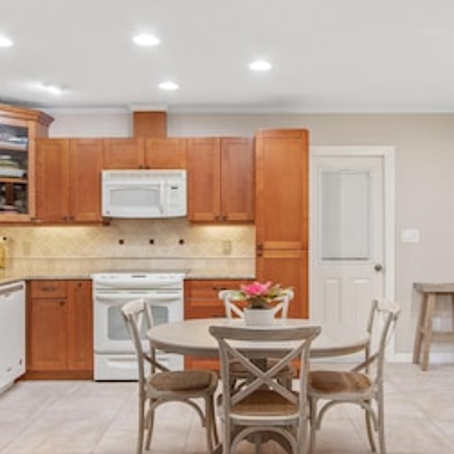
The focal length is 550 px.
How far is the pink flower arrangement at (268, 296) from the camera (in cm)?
298.1
